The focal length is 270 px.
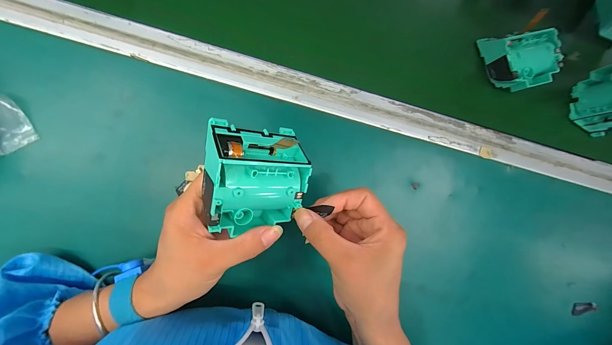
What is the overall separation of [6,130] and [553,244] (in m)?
0.669

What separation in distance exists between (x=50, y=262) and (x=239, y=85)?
25.3 centimetres

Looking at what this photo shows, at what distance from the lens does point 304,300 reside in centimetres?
30.6

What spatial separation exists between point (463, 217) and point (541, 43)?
231 mm

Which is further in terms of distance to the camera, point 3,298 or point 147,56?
point 147,56

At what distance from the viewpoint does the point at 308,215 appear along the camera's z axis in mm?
216

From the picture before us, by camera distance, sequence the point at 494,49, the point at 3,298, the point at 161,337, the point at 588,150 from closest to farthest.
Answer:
the point at 161,337, the point at 3,298, the point at 494,49, the point at 588,150

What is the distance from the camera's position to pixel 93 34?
283 millimetres

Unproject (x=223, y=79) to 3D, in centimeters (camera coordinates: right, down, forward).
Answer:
(-9.3, -10.5, 30.2)

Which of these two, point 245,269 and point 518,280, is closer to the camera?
point 245,269

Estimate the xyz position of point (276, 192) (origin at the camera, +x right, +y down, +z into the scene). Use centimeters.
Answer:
(-2.3, 1.5, 20.5)

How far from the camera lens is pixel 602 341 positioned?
1.197 feet

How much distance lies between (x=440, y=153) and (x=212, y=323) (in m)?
0.308

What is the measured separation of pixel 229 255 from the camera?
0.650 feet

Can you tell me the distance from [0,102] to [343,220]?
345 millimetres

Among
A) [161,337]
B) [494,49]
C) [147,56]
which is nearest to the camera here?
[161,337]

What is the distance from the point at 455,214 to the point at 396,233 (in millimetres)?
179

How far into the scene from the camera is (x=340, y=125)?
1.077 feet

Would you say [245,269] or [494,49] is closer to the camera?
[245,269]

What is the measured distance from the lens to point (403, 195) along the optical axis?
0.337 meters

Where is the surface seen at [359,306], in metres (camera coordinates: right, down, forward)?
(0.040, 0.102, 0.202)

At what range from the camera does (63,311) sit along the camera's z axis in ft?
0.730

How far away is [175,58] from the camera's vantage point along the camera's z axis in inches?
11.62
